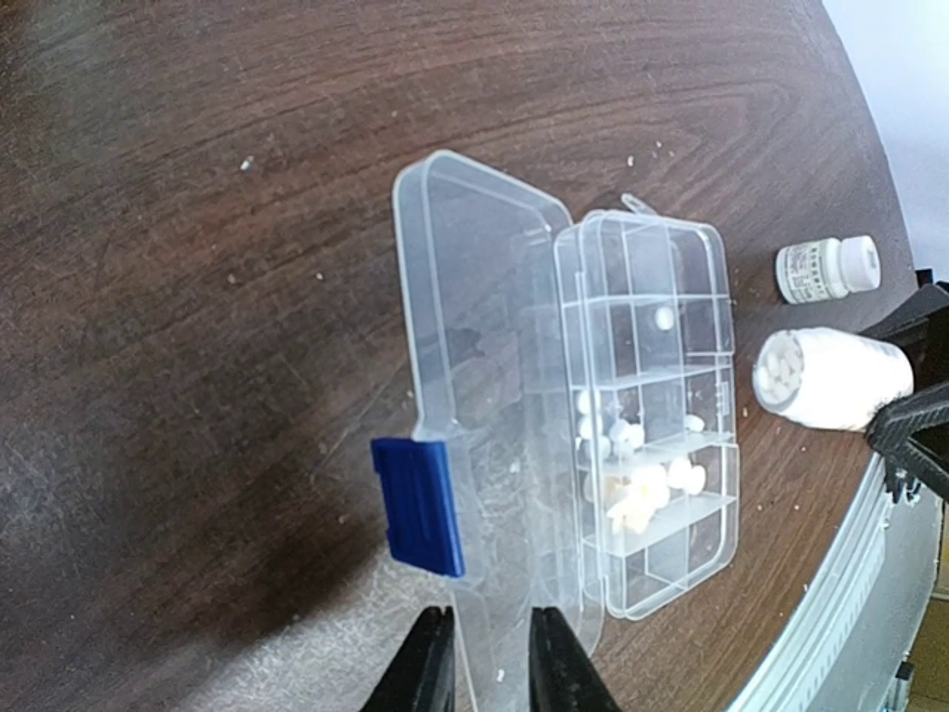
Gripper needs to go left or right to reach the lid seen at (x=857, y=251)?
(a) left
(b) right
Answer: (b)
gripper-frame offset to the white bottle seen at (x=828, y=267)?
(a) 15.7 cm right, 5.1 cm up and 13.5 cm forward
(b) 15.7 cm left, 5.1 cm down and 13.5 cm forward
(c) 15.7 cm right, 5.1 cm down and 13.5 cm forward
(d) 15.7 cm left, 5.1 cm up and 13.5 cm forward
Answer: (a)
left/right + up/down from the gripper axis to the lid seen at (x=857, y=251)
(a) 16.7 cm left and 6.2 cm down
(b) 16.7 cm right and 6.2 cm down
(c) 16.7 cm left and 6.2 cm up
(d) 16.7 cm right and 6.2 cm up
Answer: (d)
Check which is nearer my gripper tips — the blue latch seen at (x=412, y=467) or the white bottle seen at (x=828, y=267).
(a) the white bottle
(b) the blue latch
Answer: (b)
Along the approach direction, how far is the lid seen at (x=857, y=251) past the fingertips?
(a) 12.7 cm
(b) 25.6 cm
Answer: (a)
